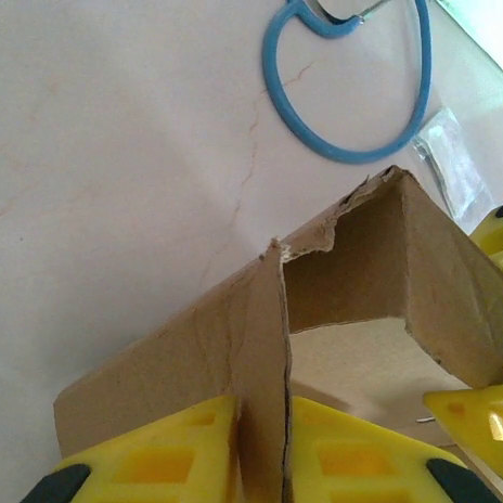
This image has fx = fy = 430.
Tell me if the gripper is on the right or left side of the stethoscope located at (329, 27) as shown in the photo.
left
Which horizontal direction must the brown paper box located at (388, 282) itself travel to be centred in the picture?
left
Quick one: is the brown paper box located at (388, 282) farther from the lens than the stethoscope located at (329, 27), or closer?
closer
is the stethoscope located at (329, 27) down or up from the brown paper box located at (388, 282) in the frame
up
